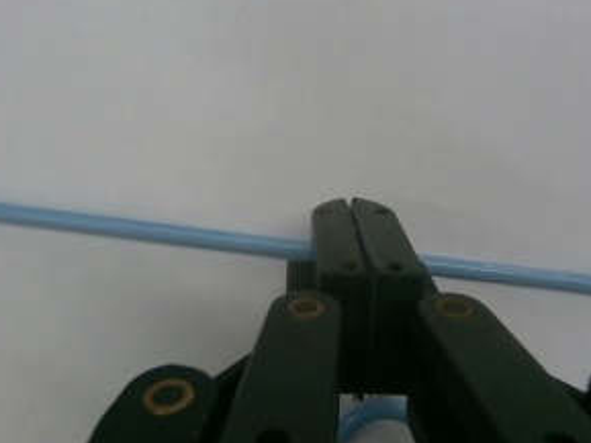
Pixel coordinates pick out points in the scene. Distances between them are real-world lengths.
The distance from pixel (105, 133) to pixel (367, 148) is 7.2 cm.
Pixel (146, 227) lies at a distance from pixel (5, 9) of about 8.5 cm.
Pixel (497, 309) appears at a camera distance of 10.6 cm.
